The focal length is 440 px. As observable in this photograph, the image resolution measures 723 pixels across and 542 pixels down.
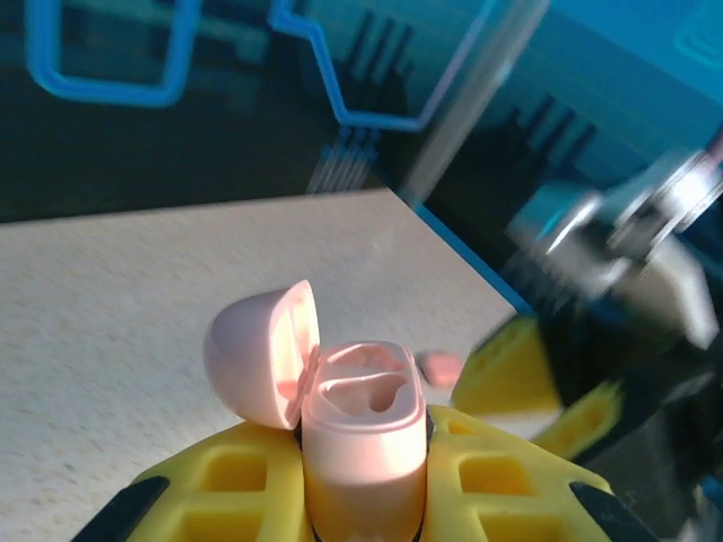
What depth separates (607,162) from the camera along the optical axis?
27.60 inches

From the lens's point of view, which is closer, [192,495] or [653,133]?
[192,495]

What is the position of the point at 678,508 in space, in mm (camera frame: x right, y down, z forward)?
(114, 86, 157)

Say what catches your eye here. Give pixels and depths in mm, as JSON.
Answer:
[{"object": "pale pink charging case", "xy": [364, 434], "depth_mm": 65}, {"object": "small coral case", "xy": [440, 364], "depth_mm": 549}]

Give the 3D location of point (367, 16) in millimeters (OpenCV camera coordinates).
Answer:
(8, -325, 559)

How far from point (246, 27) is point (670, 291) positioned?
470 millimetres

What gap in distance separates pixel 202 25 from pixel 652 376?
1.569 ft

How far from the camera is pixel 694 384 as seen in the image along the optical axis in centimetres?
15.1

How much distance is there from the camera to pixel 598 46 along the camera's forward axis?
2.229 feet

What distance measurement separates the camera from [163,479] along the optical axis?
0.217 feet

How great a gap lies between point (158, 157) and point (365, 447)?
0.525 metres

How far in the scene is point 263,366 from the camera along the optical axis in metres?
0.069

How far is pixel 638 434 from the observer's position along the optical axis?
0.482 feet

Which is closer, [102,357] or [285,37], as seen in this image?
[102,357]

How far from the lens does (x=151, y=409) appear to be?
373 millimetres

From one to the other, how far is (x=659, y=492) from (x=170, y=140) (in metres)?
0.528

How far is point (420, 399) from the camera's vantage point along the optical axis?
0.075 meters

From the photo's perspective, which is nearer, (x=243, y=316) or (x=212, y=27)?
(x=243, y=316)
